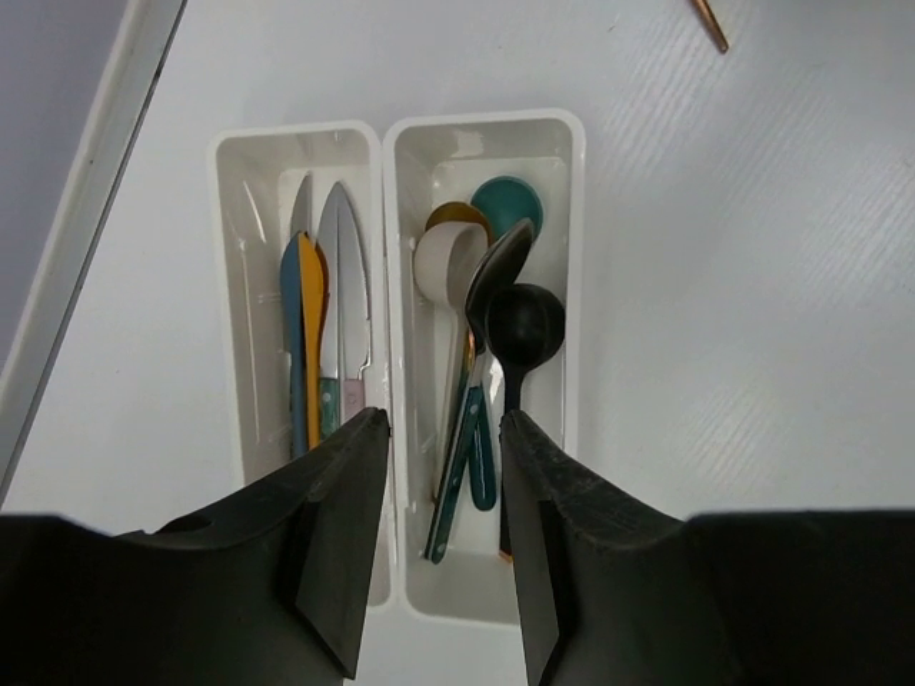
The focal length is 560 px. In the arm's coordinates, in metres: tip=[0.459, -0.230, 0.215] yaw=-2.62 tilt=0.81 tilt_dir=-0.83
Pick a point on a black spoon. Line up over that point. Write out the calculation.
Black spoon: pixel (525, 317)
Spot straight below the gripper: (520, 347)
Offset right in the image ~ 0.003 m
Offset up in the image ~ 0.017 m
Image right, in the arm's axes = (cos(yaw), sin(yaw)) = (cos(-2.62), sin(-2.62)) = (-0.867, -0.498)
Image up, in the arm's axes = (-sin(yaw), cos(yaw)) = (0.498, -0.867)
Move = offset right * image right + offset up * image up = 0.003 * (-0.867, -0.498) + 0.017 * (0.498, -0.867) = (0.006, -0.016) m
Goal = tip + move = (0.459, -0.230) + (0.006, -0.016) = (0.465, -0.246) m
Length of the move = sqrt(0.006**2 + (-0.016)**2) = 0.017 m
Already lined up (within 0.02 m)? 0.017 < 0.02, so yes
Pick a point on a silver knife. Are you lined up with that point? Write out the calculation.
Silver knife: pixel (353, 282)
Spot straight below the gripper: (520, 347)
Offset right in the image ~ -0.104 m
Offset up in the image ~ 0.037 m
Image right, in the arm's axes = (cos(yaw), sin(yaw)) = (cos(-2.62), sin(-2.62)) = (-0.867, -0.498)
Image up, in the arm's axes = (-sin(yaw), cos(yaw)) = (0.498, -0.867)
Move = offset right * image right + offset up * image up = -0.104 * (-0.867, -0.498) + 0.037 * (0.498, -0.867) = (0.109, 0.020) m
Goal = tip + move = (0.459, -0.230) + (0.109, 0.020) = (0.568, -0.210) m
Length of the move = sqrt(0.109**2 + 0.020**2) = 0.111 m
Lined up (within 0.02 m)? 0.111 >= 0.02, so no
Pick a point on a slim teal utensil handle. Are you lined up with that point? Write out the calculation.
Slim teal utensil handle: pixel (329, 392)
Spot straight below the gripper: (520, 347)
Offset right in the image ~ -0.123 m
Offset up in the image ~ -0.032 m
Image right, in the arm's axes = (cos(yaw), sin(yaw)) = (cos(-2.62), sin(-2.62)) = (-0.867, -0.498)
Image up, in the arm's axes = (-sin(yaw), cos(yaw)) = (0.498, -0.867)
Move = offset right * image right + offset up * image up = -0.123 * (-0.867, -0.498) + (-0.032) * (0.498, -0.867) = (0.091, 0.089) m
Goal = tip + move = (0.459, -0.230) + (0.091, 0.089) = (0.550, -0.141) m
Length of the move = sqrt(0.091**2 + 0.089**2) = 0.127 m
Lined up (within 0.02 m)? 0.127 >= 0.02, so no
